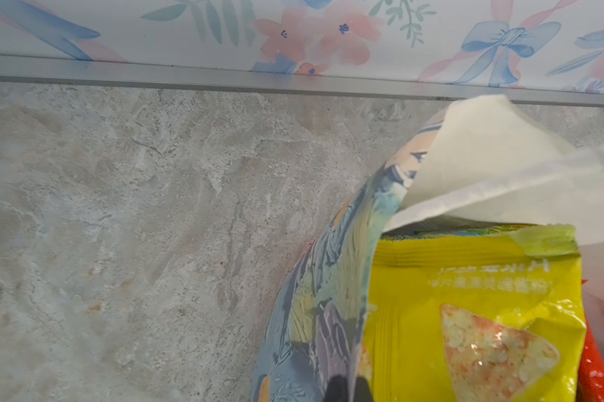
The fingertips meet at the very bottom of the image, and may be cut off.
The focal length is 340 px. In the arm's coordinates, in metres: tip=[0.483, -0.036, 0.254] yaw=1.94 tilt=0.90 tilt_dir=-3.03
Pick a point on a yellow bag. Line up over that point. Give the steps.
Yellow bag: at (474, 331)
Going straight down, the gripper lands at: (264, 366)
Error right in the picture ≈ 0.059 m
Error up in the picture ≈ 0.016 m
Picture right, in the arm's axes = (cos(yaw), sin(yaw)) = (cos(1.94), sin(1.94)) = (-0.361, 0.933)
Picture up, in the arm's axes = (-sin(yaw), cos(yaw)) = (-0.933, -0.361)
Move = error right × picture right + error up × picture up = 0.059 × (-0.361, 0.933) + 0.016 × (-0.933, -0.361) = (-0.036, 0.049) m
Goal = tip + move = (0.483, -0.036) + (-0.036, 0.049) = (0.447, 0.013) m
Distance to move = √((-0.036)² + 0.049²) = 0.061 m
Lined up before the move (within 0.02 m)? 0.061 ≥ 0.02, so no
